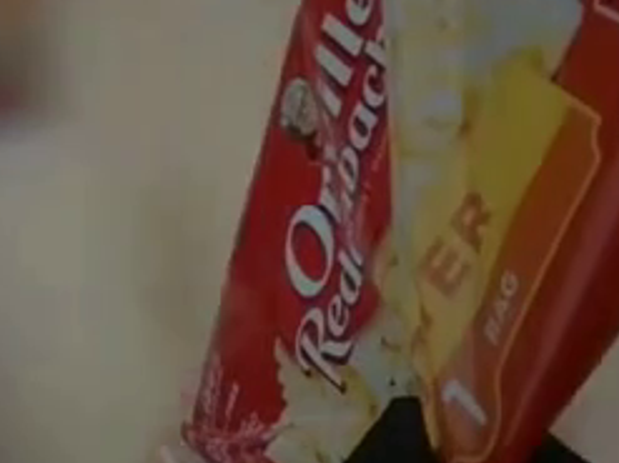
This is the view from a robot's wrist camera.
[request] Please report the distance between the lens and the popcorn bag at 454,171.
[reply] ~9.6 cm.
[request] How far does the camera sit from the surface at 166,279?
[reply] ~33.9 cm.
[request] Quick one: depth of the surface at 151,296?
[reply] ~33.8 cm.
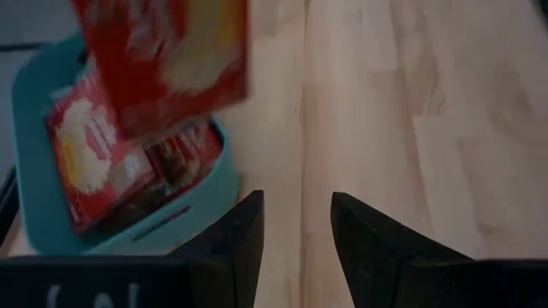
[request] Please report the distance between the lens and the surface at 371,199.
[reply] ~31.3 cm.
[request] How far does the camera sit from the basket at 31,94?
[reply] ~30.5 cm.
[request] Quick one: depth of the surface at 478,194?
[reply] ~30.0 cm.
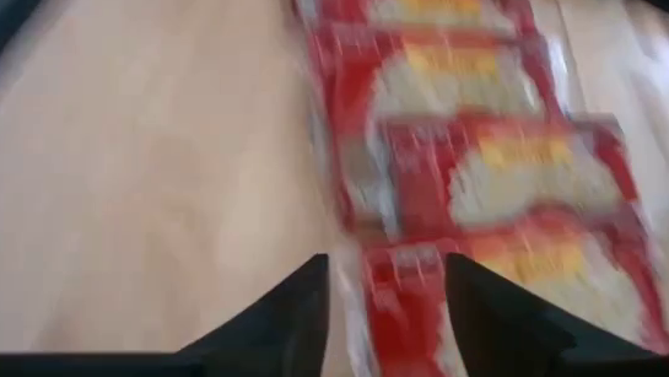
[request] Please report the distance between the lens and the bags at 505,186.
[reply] ~19.3 cm.
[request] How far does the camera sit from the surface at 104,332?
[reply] ~13.4 cm.
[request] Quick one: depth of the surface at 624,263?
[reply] ~18.8 cm.
